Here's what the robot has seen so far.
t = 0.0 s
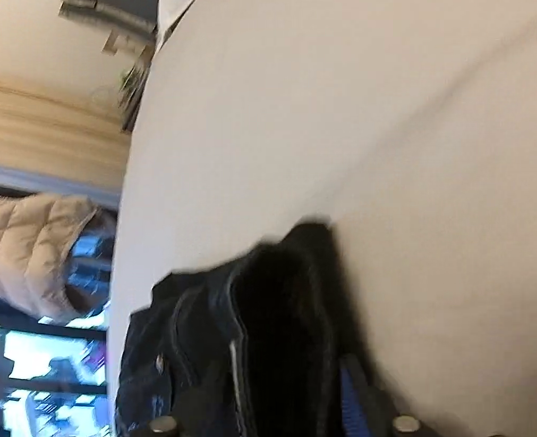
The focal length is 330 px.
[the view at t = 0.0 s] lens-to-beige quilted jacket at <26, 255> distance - 0.924 m.
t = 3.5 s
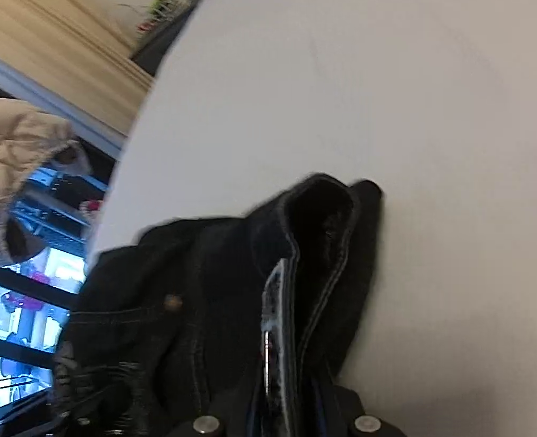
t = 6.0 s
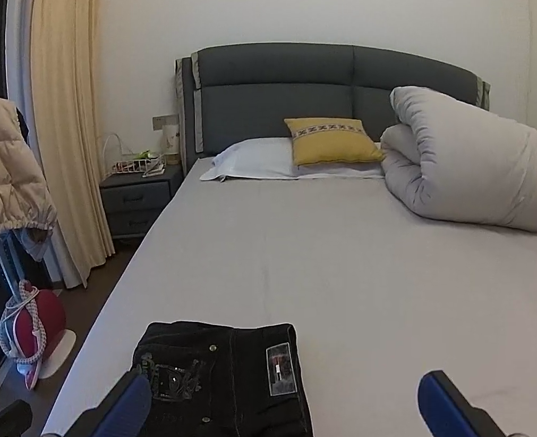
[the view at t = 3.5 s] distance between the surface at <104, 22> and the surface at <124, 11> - 0.191 m.
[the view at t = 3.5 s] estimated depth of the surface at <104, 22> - 1.264 m.
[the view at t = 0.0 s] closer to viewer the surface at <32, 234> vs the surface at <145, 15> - The surface at <32, 234>.
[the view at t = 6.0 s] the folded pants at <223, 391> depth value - 0.373 m.
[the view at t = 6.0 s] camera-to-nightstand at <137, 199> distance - 1.794 m.
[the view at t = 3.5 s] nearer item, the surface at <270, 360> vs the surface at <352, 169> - The surface at <270, 360>.
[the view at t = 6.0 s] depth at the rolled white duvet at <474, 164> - 0.863 m.
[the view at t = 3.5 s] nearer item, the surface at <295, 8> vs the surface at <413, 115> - The surface at <413, 115>.
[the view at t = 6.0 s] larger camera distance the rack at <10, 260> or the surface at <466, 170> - The rack at <10, 260>.
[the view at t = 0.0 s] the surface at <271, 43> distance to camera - 0.259 m.
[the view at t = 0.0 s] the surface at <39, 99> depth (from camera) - 1.436 m.
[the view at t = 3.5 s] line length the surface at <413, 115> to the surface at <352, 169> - 0.054 m.
